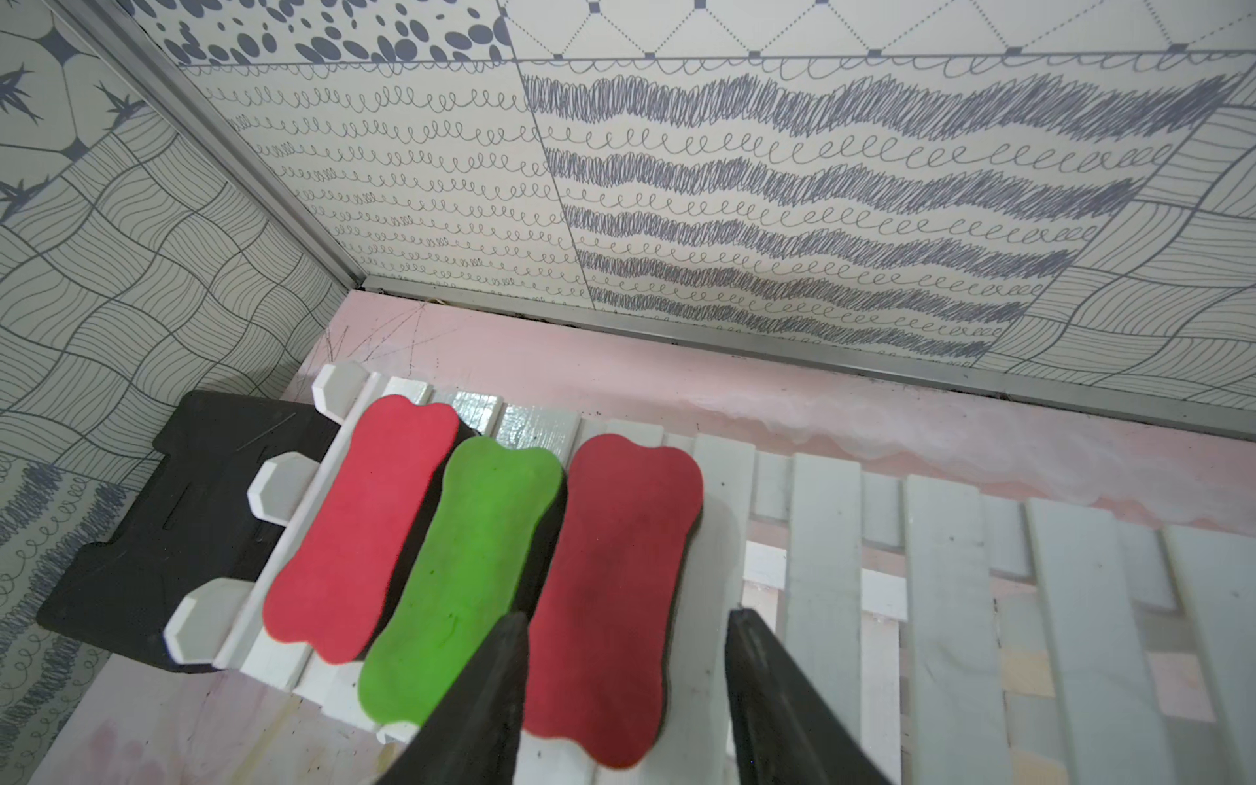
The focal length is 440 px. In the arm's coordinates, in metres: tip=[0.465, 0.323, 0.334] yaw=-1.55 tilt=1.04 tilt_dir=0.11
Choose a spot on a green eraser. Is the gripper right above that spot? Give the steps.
Green eraser: at (469, 577)
Where the gripper would land: (631, 639)
Gap right in the image: about -0.043 m
Gap up in the image: about 0.013 m
Image right, in the arm's axes = (cos(yaw), sin(yaw)) = (cos(-1.55), sin(-1.55)) = (0.021, -1.000)
Image up, in the arm's axes = (-sin(yaw), cos(yaw)) = (1.000, 0.021)
Move = gap right * image right + gap up * image up = -0.043 * (0.021, -1.000) + 0.013 * (1.000, 0.021) = (0.012, 0.043) m
New position = tip + move = (0.465, 0.323) + (0.012, 0.043) = (0.477, 0.366) m
Distance to move = sqrt(0.012^2 + 0.043^2) = 0.045 m
Lined up (within 0.02 m)? 0.045 >= 0.02, so no
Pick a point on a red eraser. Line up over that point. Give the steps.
Red eraser: at (361, 531)
Where the gripper would land: (631, 639)
Gap right in the image: about -0.079 m
Gap up in the image: about 0.026 m
Image right, in the arm's axes = (cos(yaw), sin(yaw)) = (cos(-1.55), sin(-1.55)) = (0.021, -1.000)
Image up, in the arm's axes = (-sin(yaw), cos(yaw)) = (1.000, 0.021)
Move = gap right * image right + gap up * image up = -0.079 * (0.021, -1.000) + 0.026 * (1.000, 0.021) = (0.024, 0.080) m
New position = tip + move = (0.465, 0.323) + (0.024, 0.080) = (0.489, 0.403) m
Distance to move = sqrt(0.024^2 + 0.080^2) = 0.084 m
Already lined up (within 0.02 m)? 0.084 >= 0.02, so no
